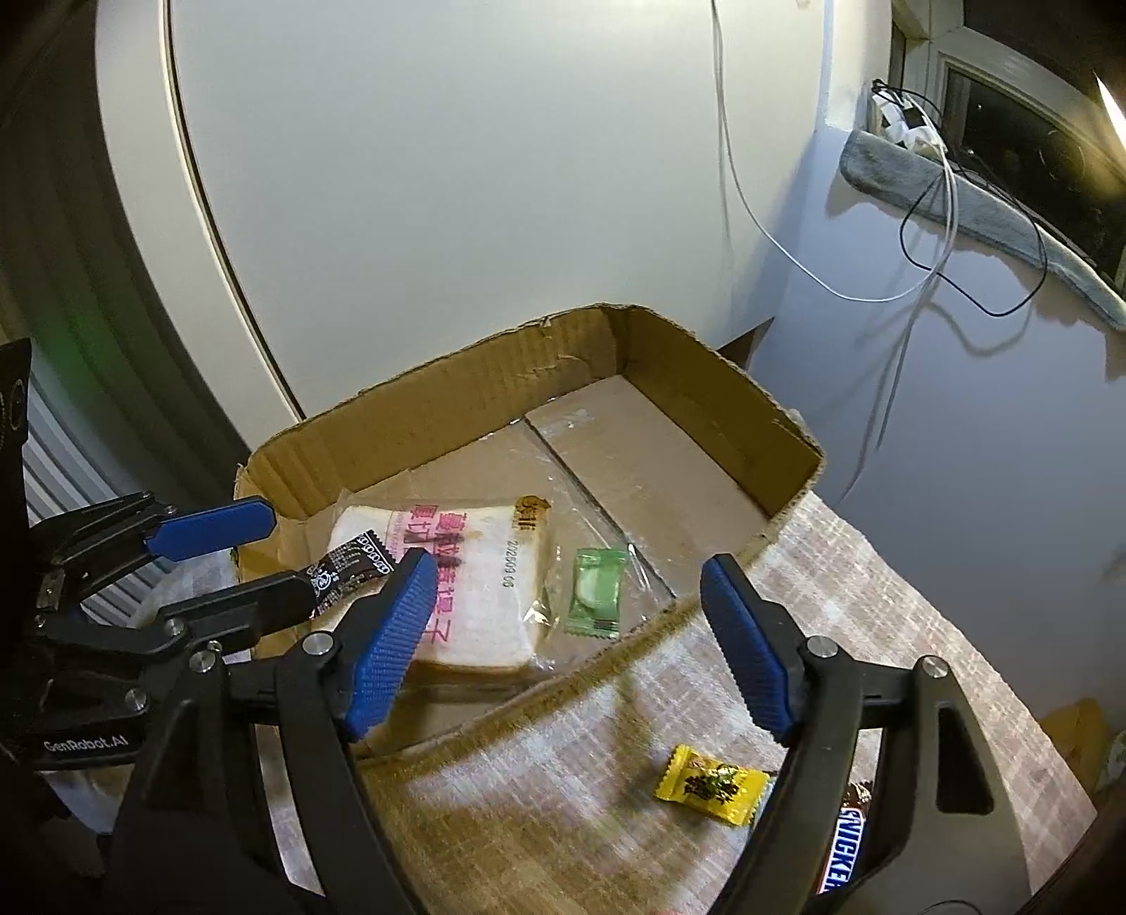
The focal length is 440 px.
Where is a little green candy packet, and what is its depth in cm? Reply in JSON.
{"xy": [597, 592], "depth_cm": 20.0}
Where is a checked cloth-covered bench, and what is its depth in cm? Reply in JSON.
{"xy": [880, 599], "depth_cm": 18.5}
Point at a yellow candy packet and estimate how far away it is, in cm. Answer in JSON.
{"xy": [711, 785], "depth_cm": 13.1}
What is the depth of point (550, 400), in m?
0.286
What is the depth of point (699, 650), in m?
0.181
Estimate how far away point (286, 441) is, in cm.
20.1
